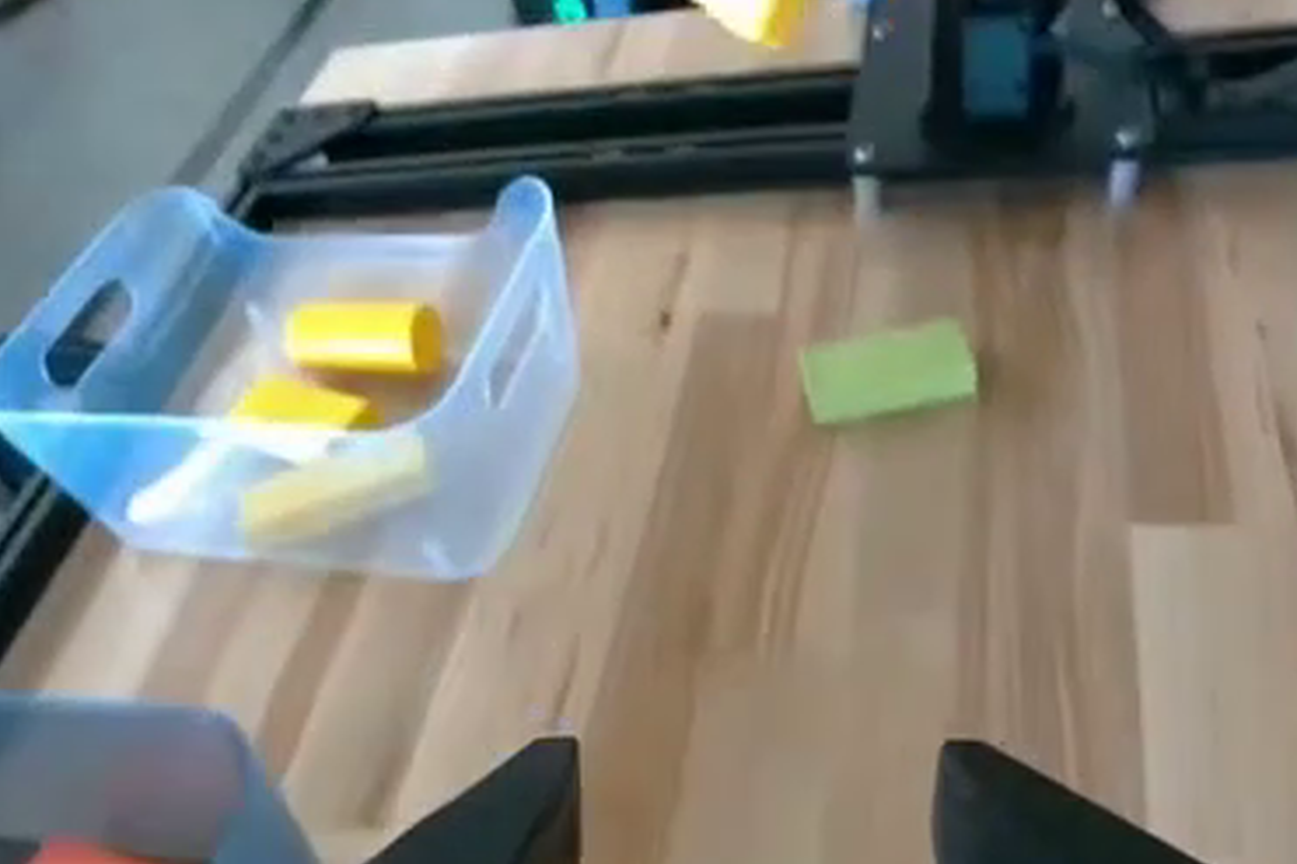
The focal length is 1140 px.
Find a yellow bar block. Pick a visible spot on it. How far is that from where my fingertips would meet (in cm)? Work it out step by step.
Where the fingertips would meet: pixel (777, 799), depth ≈ 11.0 cm
Yellow bar block: pixel (340, 334), depth ≈ 46.7 cm
Forward = object depth − fingertip depth = 46.7 − 11.0 = 35.7 cm
Right of the fingertips ≈ -14.7 cm
Down from the fingertips ≈ -12.9 cm
Total distance = √(forward² + right² + down²) = √(35.7² + (-14.7)² + (-12.9)²) = 40.7 cm
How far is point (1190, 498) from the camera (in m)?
0.367
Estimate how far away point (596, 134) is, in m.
0.561
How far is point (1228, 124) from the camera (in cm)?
45.5
